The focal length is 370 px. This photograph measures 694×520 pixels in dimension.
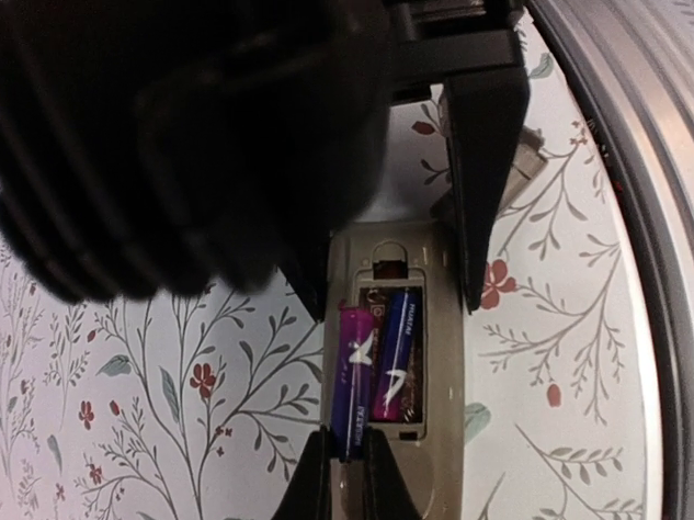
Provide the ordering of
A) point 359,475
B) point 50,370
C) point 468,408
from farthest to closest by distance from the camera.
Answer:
point 50,370 → point 468,408 → point 359,475

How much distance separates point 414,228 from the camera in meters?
0.135

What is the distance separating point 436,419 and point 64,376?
226 mm

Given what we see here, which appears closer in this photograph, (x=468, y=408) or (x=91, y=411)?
(x=468, y=408)

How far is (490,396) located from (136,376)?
0.554ft

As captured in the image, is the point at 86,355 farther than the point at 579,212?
Yes

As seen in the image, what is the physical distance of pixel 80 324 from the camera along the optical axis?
0.194 metres

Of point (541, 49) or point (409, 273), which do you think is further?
point (541, 49)

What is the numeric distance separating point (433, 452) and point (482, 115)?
0.096 m

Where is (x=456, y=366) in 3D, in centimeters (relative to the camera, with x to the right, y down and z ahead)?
(3.6, 3.5, 11.7)

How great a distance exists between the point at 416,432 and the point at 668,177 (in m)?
0.155

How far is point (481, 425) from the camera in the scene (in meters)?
0.120

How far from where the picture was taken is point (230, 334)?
0.528 ft

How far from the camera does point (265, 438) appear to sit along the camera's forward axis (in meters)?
0.141

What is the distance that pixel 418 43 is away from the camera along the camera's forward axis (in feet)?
0.246

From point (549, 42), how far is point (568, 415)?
7.98 inches

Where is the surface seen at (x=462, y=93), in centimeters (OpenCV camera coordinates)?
(2.7, -3.8, 7.8)

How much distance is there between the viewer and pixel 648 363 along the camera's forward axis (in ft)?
0.355

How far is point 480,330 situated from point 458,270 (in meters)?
0.025

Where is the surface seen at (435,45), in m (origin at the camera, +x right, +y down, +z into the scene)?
(0.020, -0.049, 0.075)

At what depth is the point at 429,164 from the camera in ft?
0.526

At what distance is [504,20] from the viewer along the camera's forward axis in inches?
2.94

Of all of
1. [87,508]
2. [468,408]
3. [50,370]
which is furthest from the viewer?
[50,370]
